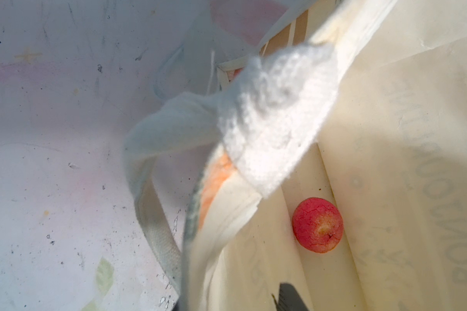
Align with the bag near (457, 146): left or right?
Answer: It's right for the bag.
In this picture, how far from the camera is the bag?
Answer: Roughly 21.1 cm from the viewpoint.
